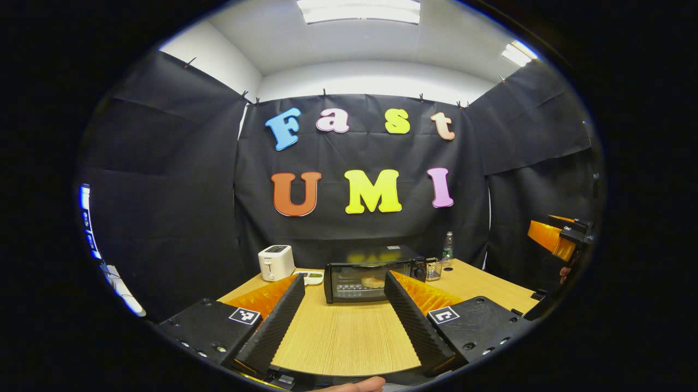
the white toaster near 276,262 camera distance = 65.1 centimetres
further back: the black electric oven near 373,280 or the small dish near 313,277 = the small dish
deeper object, the bottle near 447,249 vs the point at 479,180 = the point at 479,180
